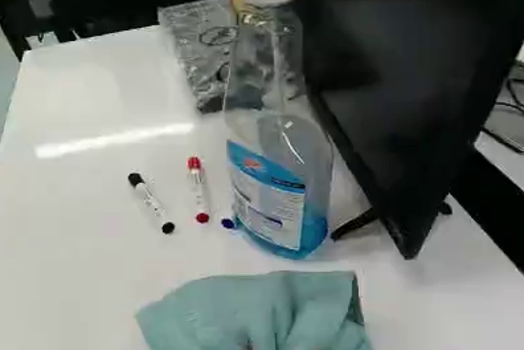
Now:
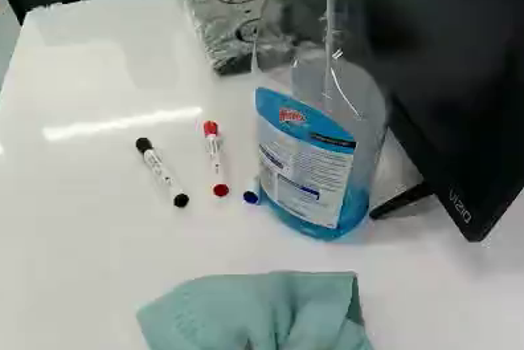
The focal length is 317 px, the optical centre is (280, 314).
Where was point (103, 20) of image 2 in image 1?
[96, 60]
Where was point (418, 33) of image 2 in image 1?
[358, 90]
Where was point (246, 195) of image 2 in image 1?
[224, 222]
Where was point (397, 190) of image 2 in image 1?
[352, 214]
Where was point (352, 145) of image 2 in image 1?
[302, 186]
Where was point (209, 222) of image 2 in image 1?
[192, 245]
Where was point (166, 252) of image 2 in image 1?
[155, 273]
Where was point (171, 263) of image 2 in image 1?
[160, 282]
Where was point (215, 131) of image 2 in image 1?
[197, 166]
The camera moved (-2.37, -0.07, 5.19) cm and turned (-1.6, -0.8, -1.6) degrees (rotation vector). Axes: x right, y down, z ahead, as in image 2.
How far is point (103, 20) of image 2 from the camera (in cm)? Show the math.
Same point in image 1: (96, 60)
Lens distortion: too large to triangulate
Depth by eye ≈ 58.6 cm
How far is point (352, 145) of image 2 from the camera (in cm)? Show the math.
Same point in image 1: (302, 186)
Lens distortion: small
Corrected for the turn = (302, 186) rotated by (1.6, 0.8, 1.6) degrees = (310, 176)
Disparity in x = 310 − 352 = -42 px
Pixels from centre = 310 − 280 = 30 px
Depth = (focal length × move right − pixels from centre × move ahead) ÷ disparity = (317 × (-2.37) − 30 × 5.19) ÷ (-42) = (-751.29 − 155.7) ÷ (-42) = -906.99 ÷ (-42) = 21.6 cm
